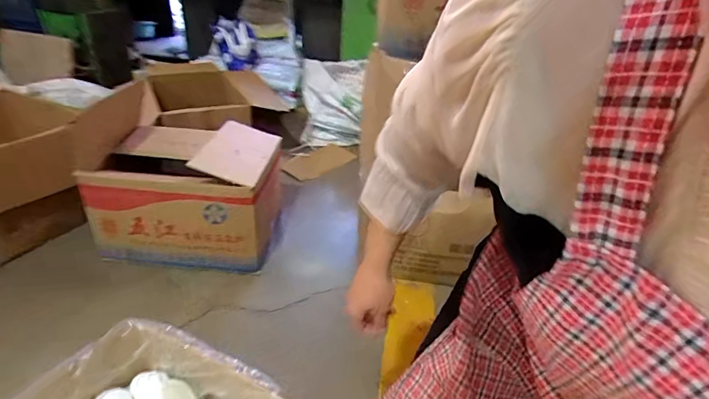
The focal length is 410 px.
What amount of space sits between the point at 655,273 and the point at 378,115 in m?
1.125

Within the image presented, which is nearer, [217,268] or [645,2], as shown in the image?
[645,2]

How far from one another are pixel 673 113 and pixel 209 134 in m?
1.543

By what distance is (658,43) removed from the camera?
16.1cm

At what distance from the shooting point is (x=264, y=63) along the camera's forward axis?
8.378ft

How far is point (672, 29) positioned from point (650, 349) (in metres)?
0.152

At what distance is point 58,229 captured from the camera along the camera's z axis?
149.9 cm

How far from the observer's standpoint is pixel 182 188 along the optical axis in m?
1.240

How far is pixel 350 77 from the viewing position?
2439mm

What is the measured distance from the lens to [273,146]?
4.873ft

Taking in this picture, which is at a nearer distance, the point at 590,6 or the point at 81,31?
the point at 590,6

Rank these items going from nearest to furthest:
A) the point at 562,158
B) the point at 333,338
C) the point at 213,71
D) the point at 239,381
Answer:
the point at 562,158 → the point at 239,381 → the point at 333,338 → the point at 213,71

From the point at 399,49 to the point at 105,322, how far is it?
124.1 centimetres

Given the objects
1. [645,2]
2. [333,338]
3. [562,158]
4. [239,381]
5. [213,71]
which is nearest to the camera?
[645,2]

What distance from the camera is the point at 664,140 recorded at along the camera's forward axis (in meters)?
0.166

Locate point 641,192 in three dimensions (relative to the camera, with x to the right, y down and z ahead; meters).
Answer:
(0.125, -0.003, 0.179)

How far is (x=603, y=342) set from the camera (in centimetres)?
23.8

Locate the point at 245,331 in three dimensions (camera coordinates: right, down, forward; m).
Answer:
(-0.335, 0.407, 1.264)

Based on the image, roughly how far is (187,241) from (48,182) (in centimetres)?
47.0

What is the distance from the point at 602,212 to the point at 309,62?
246.2 centimetres

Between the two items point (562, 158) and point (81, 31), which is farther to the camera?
point (81, 31)

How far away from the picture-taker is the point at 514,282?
50.5 centimetres

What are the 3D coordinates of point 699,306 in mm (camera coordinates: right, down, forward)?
(151, 47, 180)
